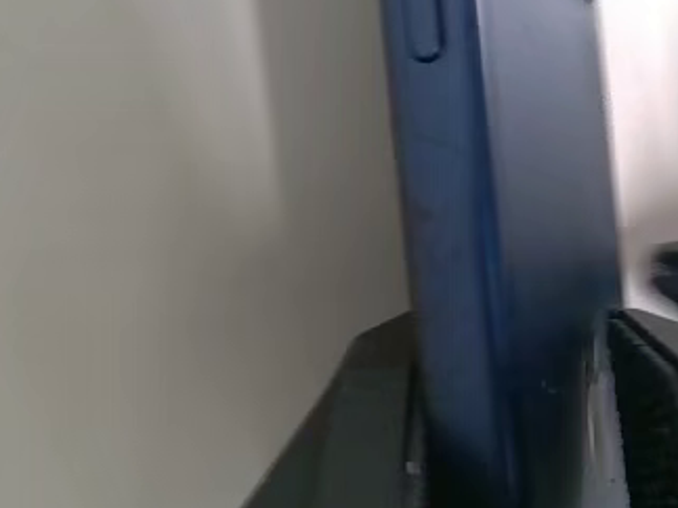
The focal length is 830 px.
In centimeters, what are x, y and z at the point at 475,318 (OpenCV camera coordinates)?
(1.2, 0.5, 6.9)

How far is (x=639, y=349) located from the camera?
8.1 centimetres

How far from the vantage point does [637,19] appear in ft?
0.540

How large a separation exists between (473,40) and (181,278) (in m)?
0.043

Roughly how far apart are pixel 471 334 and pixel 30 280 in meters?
0.046

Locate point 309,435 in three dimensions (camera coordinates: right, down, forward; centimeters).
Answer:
(-0.2, 1.5, 7.0)

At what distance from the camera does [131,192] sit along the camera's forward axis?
0.306 ft

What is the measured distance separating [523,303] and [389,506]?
0.023 m

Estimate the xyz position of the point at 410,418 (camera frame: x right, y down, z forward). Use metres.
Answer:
(0.006, 0.014, 0.071)

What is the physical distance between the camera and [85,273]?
3.56 inches

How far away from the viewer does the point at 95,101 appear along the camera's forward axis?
3.64 inches

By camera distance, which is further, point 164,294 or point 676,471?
point 164,294

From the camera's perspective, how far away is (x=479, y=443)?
0.228 ft

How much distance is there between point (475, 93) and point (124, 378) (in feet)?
0.158

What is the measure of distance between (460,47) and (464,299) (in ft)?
0.071

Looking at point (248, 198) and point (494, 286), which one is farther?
point (248, 198)

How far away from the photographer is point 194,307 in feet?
0.312

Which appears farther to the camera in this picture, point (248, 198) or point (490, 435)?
point (248, 198)

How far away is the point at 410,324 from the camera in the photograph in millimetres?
86

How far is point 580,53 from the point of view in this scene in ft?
0.352
